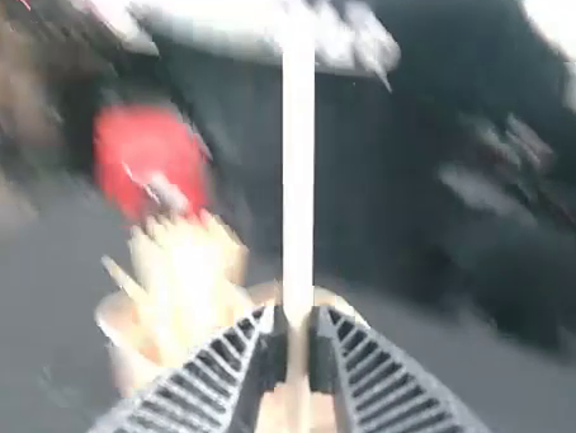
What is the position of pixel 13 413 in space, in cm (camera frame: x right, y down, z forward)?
(-20.0, 14.4, 43.8)

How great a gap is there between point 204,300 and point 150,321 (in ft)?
0.111

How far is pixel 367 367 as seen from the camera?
10.2 cm

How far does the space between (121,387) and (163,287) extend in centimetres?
15.5

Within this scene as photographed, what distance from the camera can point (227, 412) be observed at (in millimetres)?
92

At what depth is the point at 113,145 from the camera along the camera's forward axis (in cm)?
155.8

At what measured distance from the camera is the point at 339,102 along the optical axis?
0.768 m

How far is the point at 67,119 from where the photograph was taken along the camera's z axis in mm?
2111

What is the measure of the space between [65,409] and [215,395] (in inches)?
15.49

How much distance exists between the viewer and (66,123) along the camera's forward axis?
2.115 meters

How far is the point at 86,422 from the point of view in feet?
1.406

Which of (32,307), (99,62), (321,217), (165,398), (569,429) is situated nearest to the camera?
(165,398)

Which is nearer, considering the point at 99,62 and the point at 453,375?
the point at 453,375

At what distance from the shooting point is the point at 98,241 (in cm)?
64.3

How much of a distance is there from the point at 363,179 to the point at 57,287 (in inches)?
16.98

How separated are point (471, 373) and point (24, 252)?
46.8 centimetres

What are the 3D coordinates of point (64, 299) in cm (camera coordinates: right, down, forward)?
(-20.9, 7.7, 55.7)

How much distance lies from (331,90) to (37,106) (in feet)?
5.347

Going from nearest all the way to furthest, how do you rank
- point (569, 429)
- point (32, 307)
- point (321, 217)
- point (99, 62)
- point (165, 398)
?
1. point (165, 398)
2. point (569, 429)
3. point (32, 307)
4. point (321, 217)
5. point (99, 62)

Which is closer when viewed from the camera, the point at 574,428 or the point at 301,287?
the point at 301,287

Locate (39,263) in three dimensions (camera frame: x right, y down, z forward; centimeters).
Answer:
(-25.3, 4.8, 61.1)

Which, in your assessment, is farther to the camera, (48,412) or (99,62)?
(99,62)

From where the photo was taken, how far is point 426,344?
48.4cm
